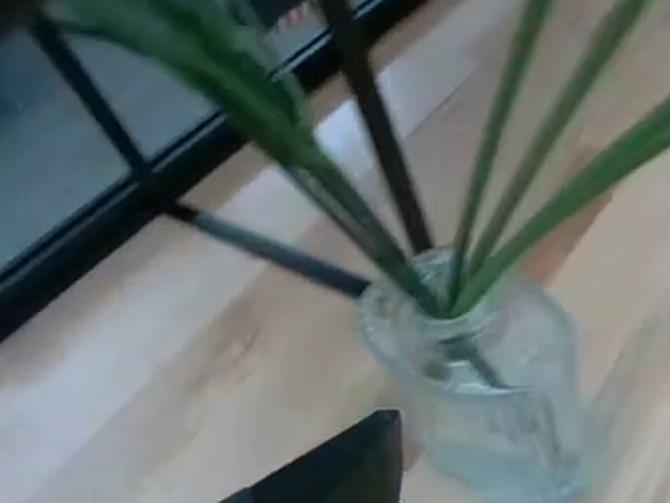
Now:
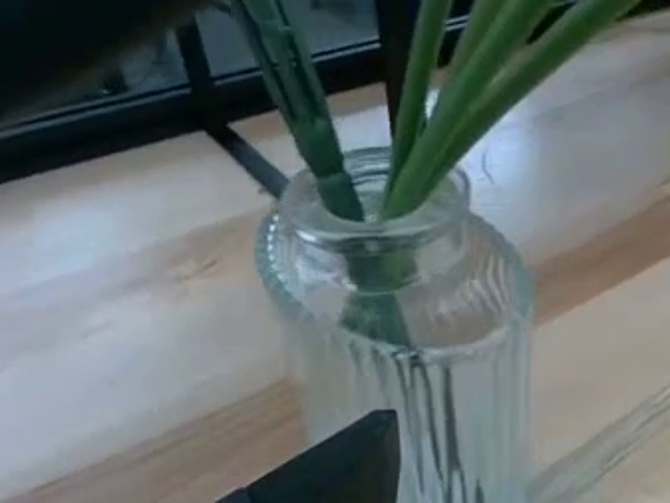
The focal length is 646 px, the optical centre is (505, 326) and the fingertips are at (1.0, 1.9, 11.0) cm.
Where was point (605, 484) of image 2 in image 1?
[631, 401]
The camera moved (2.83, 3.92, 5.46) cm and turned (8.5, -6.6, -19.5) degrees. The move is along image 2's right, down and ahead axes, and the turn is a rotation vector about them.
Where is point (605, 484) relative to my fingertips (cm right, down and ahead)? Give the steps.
Match in image 1: (631, 401)
Lens distortion: small
With the camera's turn undone = (631, 401) rotated by (-8.5, 6.6, 19.5) degrees = (663, 556)
Shift in y = 556 - 484 = 72 px
Pixels from centre = 556 - 326 = 230 px
Depth = (focal length · move down - pixels from centre · move ahead) / shift = (646 · 3.92 - 230 · 5.46) / 72 = (2532.32 - 1255.8) / 72 = 1276.52 / 72 = 17.7 cm
Right of the camera = (x - centre x) · depth / focal length = (605 - 505) · 17.7 / 646 = 2.7 cm
Down from the camera = (y - centre y) · depth / focal length = (484 - 326) · 17.7 / 646 = 4.3 cm
From the fingertips = (right, down, depth) - fingertips = (2.7, 4.3, 17.7) - (1.0, 1.9, 11.0) = (1.7, 2.4, 6.7) cm
Is that point where the fingertips would close? no
